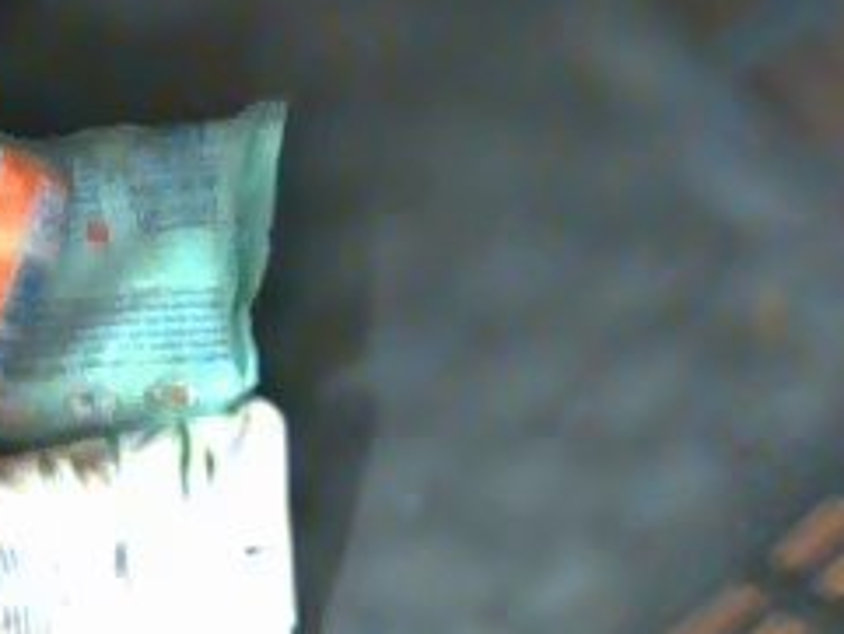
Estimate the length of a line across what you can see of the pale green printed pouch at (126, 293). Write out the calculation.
Physical size ≈ 7.0 cm
Endpoints: (112, 429), (144, 129)
Apparent size = √((144 - 112)² + (429 - 129)²) = 302 px
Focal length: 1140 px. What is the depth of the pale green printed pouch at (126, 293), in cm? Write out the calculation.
Distance = focal length × physical size / apparent size = 1140 × 7.0 / 302 = 26.4 cm
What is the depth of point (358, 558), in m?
0.29
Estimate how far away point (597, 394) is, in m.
0.29
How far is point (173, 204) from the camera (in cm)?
25.8
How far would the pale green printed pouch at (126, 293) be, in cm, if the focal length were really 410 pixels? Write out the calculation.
Distance = focal length × physical size / apparent size = 410 × 7.0 / 302 = 9.5 cm
